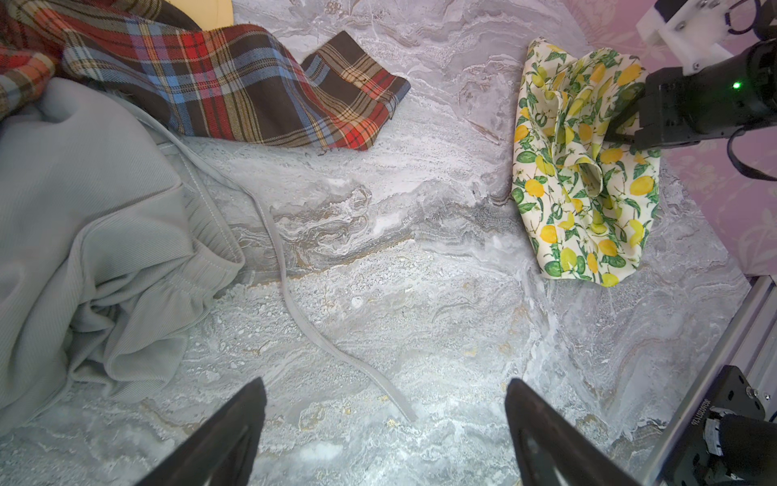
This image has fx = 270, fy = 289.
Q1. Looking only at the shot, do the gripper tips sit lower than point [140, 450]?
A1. No

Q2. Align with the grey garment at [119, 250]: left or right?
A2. left

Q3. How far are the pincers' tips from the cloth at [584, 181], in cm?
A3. 38.8

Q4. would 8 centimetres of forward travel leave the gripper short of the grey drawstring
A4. Yes

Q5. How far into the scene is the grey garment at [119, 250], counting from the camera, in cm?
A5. 17.1

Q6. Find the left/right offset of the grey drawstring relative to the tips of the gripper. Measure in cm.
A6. 15.2 left

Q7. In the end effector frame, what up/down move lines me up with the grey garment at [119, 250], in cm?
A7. 0.4 up

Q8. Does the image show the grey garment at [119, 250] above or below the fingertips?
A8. Above

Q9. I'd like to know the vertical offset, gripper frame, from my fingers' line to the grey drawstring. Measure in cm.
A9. 2.7 up

